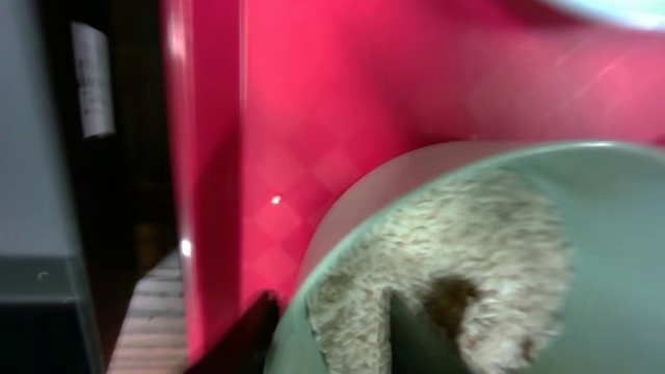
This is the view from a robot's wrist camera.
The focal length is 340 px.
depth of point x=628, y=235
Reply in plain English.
Point x=628, y=235 appears at a camera distance of 91mm.
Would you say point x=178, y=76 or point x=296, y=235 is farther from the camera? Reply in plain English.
Between point x=178, y=76 and point x=296, y=235, the more distant from the lens is point x=296, y=235.
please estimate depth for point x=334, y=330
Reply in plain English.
Relative to the camera, point x=334, y=330 sits at a depth of 108mm.
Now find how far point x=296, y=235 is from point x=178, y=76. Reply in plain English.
A straight line from point x=178, y=76 to point x=296, y=235 would be 59mm long.
